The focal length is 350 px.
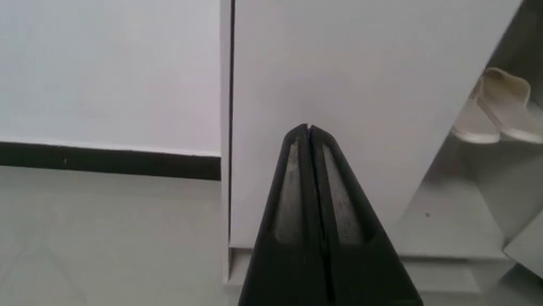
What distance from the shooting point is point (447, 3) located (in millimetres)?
274

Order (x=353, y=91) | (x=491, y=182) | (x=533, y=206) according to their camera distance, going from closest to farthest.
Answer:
(x=353, y=91)
(x=533, y=206)
(x=491, y=182)

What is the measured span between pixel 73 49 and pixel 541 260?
0.819m

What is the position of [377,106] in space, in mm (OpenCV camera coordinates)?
(105, -46, 342)

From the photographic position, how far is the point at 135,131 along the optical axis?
0.706m

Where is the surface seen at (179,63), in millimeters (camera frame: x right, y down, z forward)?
(-160, -156, 607)

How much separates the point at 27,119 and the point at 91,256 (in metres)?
0.302

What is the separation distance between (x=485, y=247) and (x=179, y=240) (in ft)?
1.778

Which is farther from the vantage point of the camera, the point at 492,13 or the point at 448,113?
the point at 448,113

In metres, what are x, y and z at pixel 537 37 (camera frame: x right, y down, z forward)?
(0.429, -0.186, 0.547)

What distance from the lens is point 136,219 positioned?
0.696 m

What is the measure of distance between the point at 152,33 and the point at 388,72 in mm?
415

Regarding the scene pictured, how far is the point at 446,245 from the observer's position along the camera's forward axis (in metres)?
0.565

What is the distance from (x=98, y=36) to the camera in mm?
580

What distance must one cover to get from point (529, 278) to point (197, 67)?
0.769 meters

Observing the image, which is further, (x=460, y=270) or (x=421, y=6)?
(x=460, y=270)

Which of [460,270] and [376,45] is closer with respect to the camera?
[376,45]

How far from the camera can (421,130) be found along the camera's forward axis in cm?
36.2

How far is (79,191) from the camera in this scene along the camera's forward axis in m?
0.728

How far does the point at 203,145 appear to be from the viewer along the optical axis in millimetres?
728

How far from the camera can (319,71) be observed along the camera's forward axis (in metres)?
0.315

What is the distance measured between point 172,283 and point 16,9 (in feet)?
1.676

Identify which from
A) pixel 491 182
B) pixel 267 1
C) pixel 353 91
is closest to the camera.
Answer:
pixel 267 1
